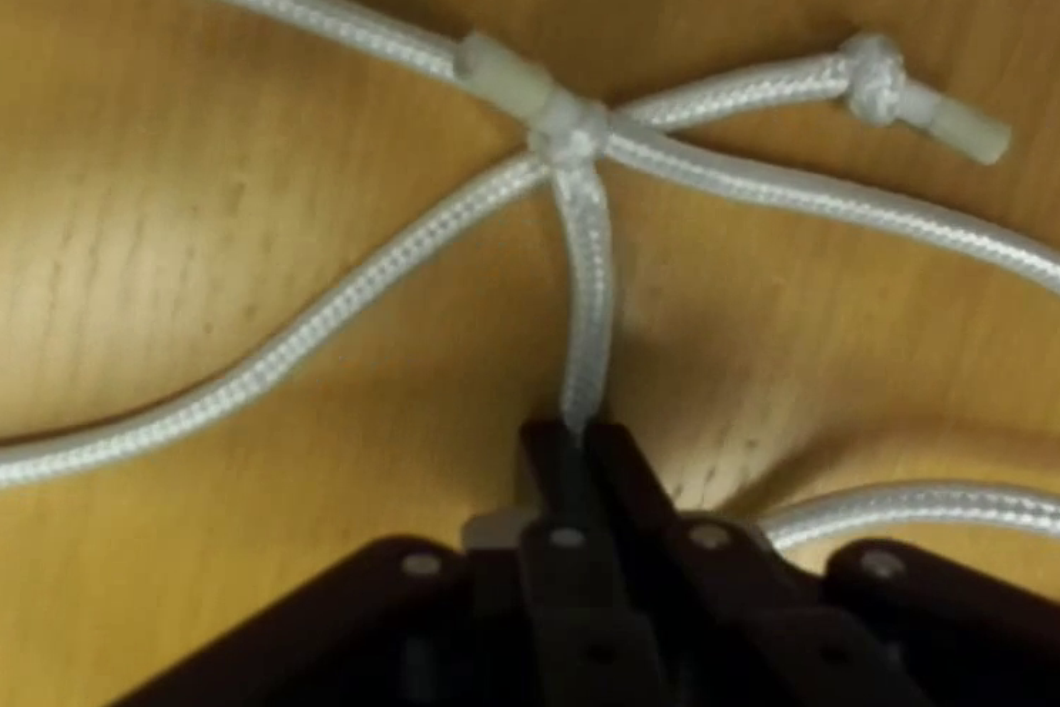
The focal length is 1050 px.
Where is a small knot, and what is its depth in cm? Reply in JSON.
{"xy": [875, 62], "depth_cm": 15.5}
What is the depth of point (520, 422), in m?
0.167
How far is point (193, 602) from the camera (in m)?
0.177
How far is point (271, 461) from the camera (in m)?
0.172
